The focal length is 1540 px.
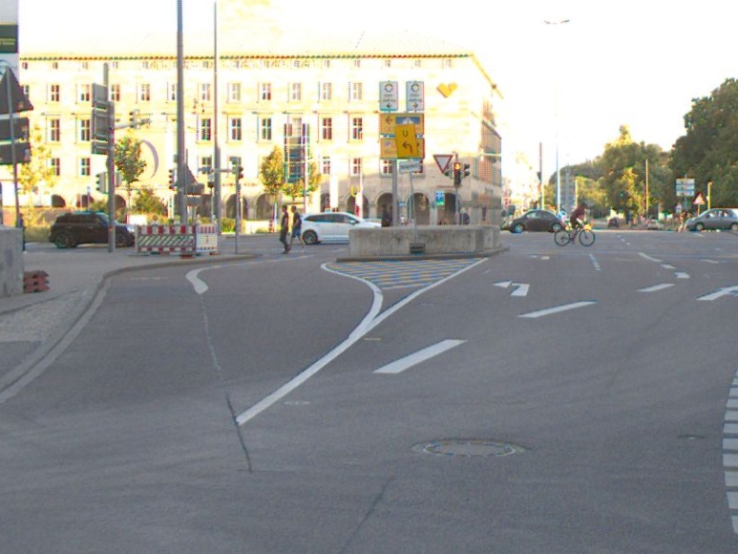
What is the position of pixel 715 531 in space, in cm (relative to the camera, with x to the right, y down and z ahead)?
(175, 123, 771)

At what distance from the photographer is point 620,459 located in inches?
392

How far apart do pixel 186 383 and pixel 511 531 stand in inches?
278

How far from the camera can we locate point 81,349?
1792cm

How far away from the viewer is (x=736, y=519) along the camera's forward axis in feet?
26.3

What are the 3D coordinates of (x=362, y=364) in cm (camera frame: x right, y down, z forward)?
(-6, 82, 1547)

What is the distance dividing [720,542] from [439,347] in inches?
372

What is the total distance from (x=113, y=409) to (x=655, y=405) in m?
4.45

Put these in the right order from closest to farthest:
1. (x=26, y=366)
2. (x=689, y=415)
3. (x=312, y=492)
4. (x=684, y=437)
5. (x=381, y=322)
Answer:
(x=312, y=492)
(x=684, y=437)
(x=689, y=415)
(x=26, y=366)
(x=381, y=322)

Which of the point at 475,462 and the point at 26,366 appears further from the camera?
the point at 26,366

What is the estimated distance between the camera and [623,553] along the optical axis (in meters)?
7.32

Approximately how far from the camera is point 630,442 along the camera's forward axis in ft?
35.1

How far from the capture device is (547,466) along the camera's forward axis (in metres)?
9.70

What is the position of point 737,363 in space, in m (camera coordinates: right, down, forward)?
(3.71, 0.84, 15.30)

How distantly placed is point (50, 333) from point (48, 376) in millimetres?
4168

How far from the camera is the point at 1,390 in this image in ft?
48.8

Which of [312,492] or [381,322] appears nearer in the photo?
[312,492]

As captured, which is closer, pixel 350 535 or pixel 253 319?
pixel 350 535

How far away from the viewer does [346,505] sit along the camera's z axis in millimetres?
8477

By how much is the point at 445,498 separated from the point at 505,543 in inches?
50.7

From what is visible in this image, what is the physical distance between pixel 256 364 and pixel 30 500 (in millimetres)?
6621

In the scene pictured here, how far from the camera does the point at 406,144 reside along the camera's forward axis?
44.2 m

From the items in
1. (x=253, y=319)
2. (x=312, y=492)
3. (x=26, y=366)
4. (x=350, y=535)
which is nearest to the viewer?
(x=350, y=535)
